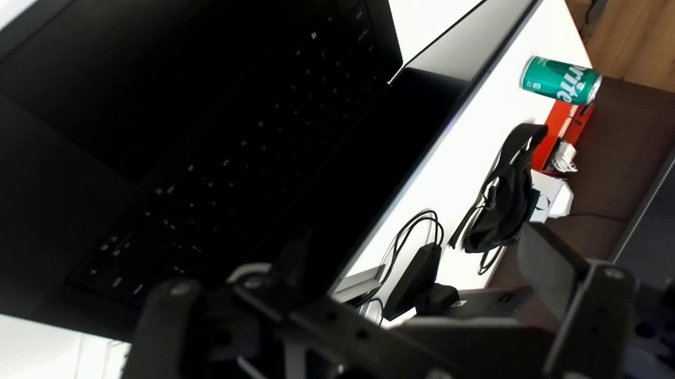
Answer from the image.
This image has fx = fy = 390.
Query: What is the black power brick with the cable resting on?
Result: The white tabletop.
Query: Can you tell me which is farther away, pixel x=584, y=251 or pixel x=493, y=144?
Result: pixel x=584, y=251
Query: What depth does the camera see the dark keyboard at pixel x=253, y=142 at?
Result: 0.291 m
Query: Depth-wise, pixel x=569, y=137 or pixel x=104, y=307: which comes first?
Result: pixel x=104, y=307
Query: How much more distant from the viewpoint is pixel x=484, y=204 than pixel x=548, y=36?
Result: 0.233 m
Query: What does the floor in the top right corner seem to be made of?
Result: It looks like wood, or a wood-effect material.
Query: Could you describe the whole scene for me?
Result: A tilted view shows a large dark laptop with a black keyboard on a white surface. To the right are a green Sprite can, a crumpled black item with straps, a red object, and a black box-like adapter with a cable. Dark parts of the gripper fill the bottom edge, and a bit of wood-look floor shows at the top right.
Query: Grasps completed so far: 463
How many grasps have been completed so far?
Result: So far, 463 grasps have been completed.
